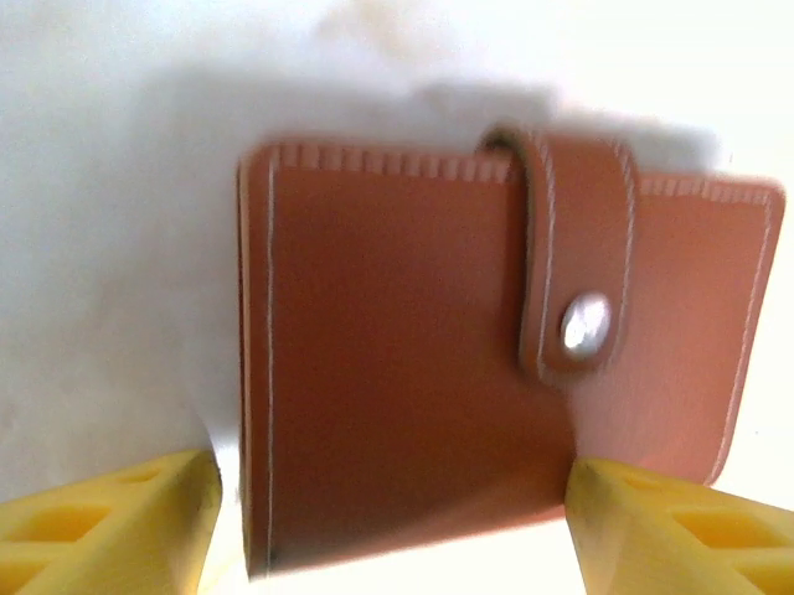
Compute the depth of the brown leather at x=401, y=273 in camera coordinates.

7.2 cm

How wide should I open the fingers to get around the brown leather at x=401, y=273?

7.2 cm

